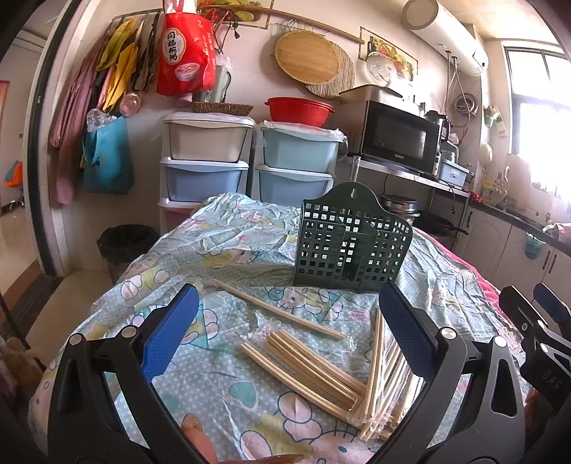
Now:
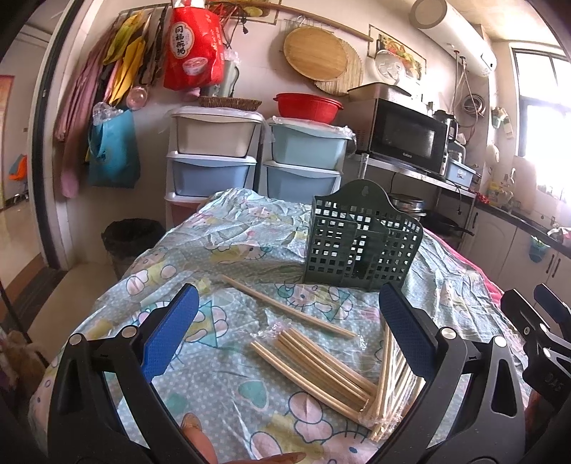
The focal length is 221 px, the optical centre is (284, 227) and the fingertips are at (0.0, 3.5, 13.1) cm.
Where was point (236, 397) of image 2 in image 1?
[226, 397]
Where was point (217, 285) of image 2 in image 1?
[209, 289]
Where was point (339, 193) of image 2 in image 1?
[327, 197]
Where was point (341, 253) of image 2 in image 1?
[331, 255]
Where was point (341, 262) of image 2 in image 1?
[331, 264]
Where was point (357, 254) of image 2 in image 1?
[348, 256]
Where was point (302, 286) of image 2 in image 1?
[292, 288]
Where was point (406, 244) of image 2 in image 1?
[396, 245]
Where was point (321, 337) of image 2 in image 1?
[310, 338]
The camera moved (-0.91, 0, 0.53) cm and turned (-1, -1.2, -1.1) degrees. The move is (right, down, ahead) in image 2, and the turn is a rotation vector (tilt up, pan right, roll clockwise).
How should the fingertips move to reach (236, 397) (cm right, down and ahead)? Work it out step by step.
Match in image 1: (226, 397)
Lens distortion: too large to triangulate
Estimated depth ≈ 14.1 cm
Right of the camera ≈ -4.1 cm
Down from the camera ≈ 14.3 cm
Offset = (right, down, depth) − fingertips = (-4.1, 14.3, 14.1) − (0.0, 3.5, 13.1) = (-4.1, 10.8, 1.0) cm
Between the fingers? no
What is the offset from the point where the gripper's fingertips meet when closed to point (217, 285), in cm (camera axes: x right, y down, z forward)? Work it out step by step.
Match in image 1: (209, 289)
Lens distortion: small
Corrected for the turn = (209, 289) rotated by (1, 1.2, 1.1) degrees = (213, 283)
Shift in x = 213 − 217 = -4 px, too small to triangulate
Estimated depth ≈ 28.1 cm
Right of the camera ≈ -9.1 cm
Down from the camera ≈ 7.8 cm
Offset = (right, down, depth) − fingertips = (-9.1, 7.8, 28.1) − (0.0, 3.5, 13.1) = (-9.1, 4.3, 15.0) cm
Between the fingers? no
